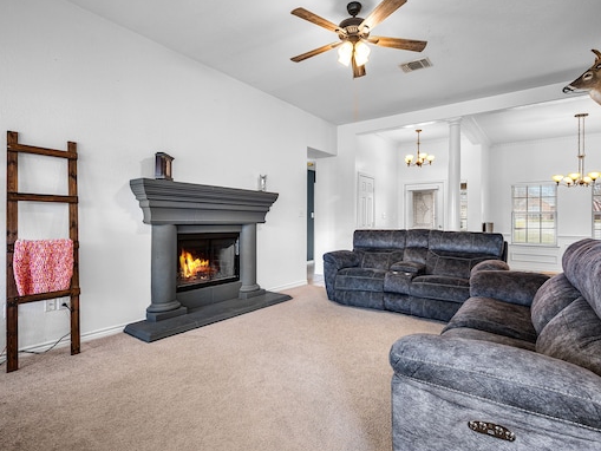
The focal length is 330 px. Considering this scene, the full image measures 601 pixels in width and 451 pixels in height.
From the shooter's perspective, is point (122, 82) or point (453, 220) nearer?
point (122, 82)

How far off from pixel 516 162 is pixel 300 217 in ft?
18.2

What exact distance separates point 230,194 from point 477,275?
8.98ft

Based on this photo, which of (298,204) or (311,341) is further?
(298,204)

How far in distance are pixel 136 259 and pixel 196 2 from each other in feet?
7.94

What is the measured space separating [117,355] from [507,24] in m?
4.51

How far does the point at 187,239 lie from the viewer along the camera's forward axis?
3825 millimetres

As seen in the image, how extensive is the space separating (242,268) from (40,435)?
2.72m

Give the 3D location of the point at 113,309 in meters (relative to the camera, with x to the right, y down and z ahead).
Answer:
(-1.76, 0.80, 3.19)

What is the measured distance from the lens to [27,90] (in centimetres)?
271

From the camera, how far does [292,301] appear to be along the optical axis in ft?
14.1

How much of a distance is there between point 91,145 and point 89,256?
3.28ft

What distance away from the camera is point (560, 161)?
6824mm

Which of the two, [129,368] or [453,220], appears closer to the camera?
[129,368]

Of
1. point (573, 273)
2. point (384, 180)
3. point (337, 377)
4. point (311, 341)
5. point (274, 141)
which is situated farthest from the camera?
point (384, 180)

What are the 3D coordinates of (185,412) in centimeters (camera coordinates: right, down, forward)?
(-64, 106, 187)

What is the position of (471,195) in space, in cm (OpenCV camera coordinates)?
(374, -65, 693)

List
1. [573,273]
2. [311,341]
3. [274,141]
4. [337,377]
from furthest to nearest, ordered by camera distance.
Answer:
1. [274,141]
2. [311,341]
3. [337,377]
4. [573,273]

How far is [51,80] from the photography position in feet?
9.29

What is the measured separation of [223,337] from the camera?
3.03 metres

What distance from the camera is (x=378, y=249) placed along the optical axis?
14.7ft

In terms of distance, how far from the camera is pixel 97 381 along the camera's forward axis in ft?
7.36

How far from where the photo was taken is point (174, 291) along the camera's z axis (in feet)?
11.5
